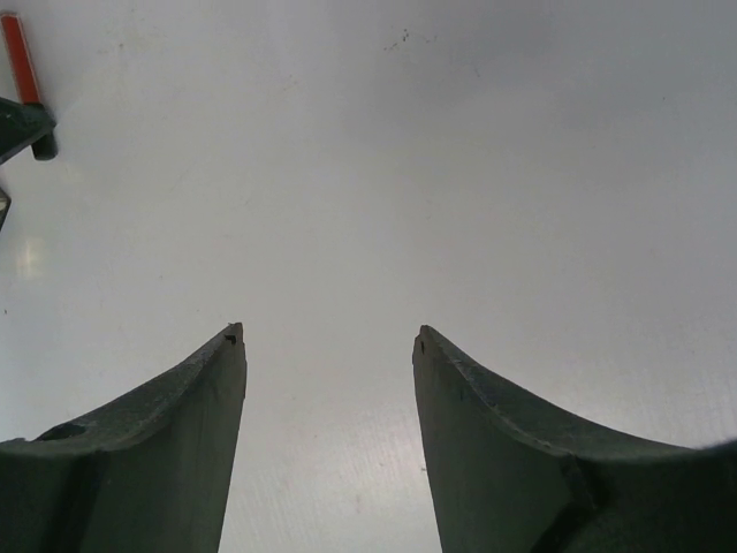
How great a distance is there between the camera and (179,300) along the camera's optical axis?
31.5 centimetres

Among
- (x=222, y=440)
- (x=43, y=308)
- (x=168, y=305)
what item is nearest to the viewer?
(x=222, y=440)

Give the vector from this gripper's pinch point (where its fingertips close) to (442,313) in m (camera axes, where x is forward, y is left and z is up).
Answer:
(0.103, -0.049, -0.002)

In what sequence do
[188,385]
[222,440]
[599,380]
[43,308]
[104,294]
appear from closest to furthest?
[188,385]
[222,440]
[599,380]
[104,294]
[43,308]

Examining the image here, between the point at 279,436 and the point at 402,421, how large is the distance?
0.082 metres

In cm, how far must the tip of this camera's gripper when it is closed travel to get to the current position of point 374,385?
13.1

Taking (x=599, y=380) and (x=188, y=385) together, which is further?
(x=599, y=380)

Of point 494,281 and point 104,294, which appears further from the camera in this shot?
point 104,294

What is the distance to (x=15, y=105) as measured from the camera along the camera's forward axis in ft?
1.005

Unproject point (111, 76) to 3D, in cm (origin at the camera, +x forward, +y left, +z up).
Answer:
(30.8, 16.7, 12.9)

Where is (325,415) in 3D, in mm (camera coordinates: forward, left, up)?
(287, 25, -80)

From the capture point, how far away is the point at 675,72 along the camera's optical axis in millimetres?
201

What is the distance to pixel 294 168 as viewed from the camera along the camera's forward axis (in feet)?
0.885

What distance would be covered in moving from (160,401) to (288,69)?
22.0cm

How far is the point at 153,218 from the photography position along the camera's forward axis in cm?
31.3

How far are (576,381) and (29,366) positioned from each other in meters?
0.404

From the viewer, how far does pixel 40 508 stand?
4.8cm

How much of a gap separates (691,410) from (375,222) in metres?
0.162

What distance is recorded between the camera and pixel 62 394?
375mm

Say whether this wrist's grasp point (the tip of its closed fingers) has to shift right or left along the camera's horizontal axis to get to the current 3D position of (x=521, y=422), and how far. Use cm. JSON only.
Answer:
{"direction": "right", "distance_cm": 3.6}

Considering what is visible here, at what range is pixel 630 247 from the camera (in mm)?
217

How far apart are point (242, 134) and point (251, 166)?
0.063ft

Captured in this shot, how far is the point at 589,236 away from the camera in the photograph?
222mm

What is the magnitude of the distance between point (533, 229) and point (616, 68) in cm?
7.2

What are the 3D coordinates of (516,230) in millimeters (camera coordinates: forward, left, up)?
(233, -67, 21)

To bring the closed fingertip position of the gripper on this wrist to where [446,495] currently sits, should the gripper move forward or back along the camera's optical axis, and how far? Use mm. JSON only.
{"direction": "back", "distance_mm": 39}

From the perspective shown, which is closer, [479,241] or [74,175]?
[479,241]
